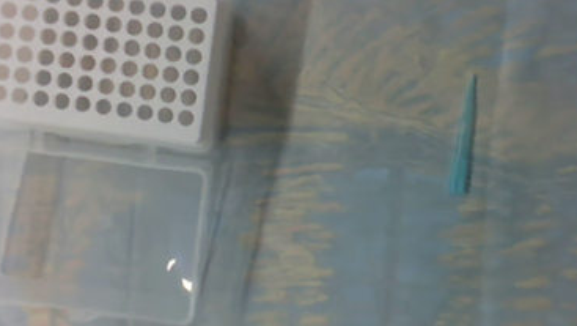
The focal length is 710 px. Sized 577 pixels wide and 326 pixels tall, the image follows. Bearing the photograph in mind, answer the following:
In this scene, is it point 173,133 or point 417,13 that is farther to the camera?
point 417,13

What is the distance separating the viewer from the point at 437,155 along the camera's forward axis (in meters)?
0.407

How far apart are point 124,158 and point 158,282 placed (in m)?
0.074

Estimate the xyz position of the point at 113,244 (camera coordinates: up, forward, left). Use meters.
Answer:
(-0.047, 0.413, 0.100)

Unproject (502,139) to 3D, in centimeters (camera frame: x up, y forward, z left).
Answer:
(1.4, 40.6, -12.3)

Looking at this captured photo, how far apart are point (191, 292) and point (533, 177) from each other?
208 millimetres

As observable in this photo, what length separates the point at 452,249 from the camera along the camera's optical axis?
41.0 centimetres

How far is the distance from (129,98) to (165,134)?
0.025 meters

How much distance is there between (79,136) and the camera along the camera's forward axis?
1.193 ft

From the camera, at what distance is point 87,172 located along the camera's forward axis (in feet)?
1.343

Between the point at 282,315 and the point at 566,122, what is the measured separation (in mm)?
198

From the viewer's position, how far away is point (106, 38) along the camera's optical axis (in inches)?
13.89

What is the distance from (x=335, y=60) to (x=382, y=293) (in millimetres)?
137

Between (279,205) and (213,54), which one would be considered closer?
(213,54)

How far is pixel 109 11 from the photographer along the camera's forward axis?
352 mm

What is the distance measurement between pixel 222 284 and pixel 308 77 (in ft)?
0.423

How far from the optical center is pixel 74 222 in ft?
1.353

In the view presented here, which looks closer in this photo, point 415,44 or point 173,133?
point 173,133

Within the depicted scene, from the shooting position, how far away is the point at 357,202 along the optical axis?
0.409 m

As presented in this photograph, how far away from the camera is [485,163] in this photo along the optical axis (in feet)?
1.334

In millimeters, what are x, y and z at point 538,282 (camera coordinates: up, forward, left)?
(-69, 410, -144)
